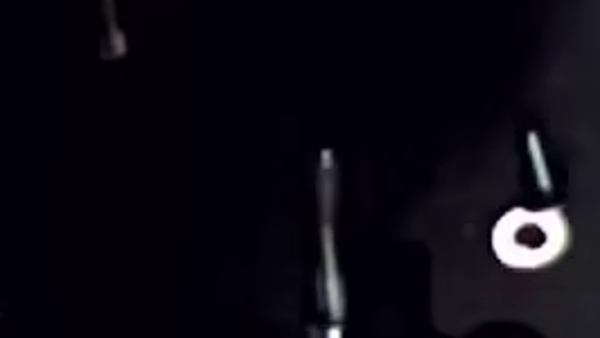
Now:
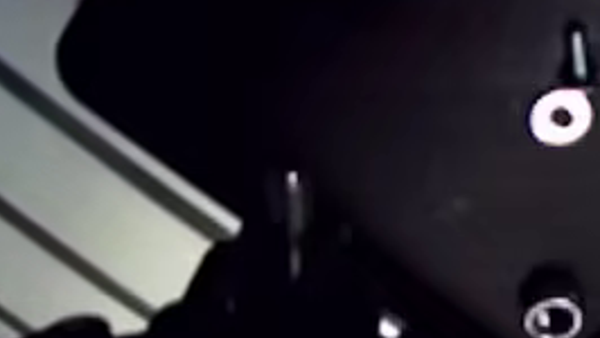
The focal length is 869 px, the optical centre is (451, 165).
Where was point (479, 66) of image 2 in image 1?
[413, 186]
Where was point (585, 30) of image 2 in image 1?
[544, 127]
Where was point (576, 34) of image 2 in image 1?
[532, 136]
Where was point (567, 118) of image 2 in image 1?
[538, 236]
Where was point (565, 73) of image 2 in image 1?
[525, 185]
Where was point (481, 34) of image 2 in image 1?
[408, 148]
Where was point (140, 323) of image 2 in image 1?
out of view
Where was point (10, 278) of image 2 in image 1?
out of view
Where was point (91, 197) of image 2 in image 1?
out of view
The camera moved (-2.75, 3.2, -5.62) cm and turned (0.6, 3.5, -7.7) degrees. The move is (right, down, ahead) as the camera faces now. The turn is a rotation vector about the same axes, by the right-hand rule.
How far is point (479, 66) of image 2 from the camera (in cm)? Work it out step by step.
Same point in image 1: (413, 186)
Lens distortion: small
With the camera's turn undone = (413, 186) rotated by (-0.6, -3.5, 7.7) degrees = (357, 186)
Parallax in x = 357 - 479 = -122 px
Pixels from centre = 357 - 451 = -94 px
Depth = (focal length × move right - pixels from centre × move ahead) / parallax = (869 × (-2.75) - (-94) × (-5.62)) / (-122) = (-2389.75 - 528.28) / (-122) = -2918.03 / (-122) = 23.9 cm
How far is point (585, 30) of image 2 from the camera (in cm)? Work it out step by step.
Same point in image 1: (544, 127)
Lens distortion: small
With the camera's turn undone = (544, 127) rotated by (-0.6, -3.5, 7.7) degrees = (494, 145)
Parallax in y = 145 - 30 = 115 px
Pixels from centre = 145 - 165 = -20 px
Depth = (focal length × move down - pixels from centre × move ahead) / parallax = (869 × 3.2 - (-20) × (-5.62)) / 115 = (2780.8 - 112.4) / 115 = 2668.4 / 115 = 23.2 cm
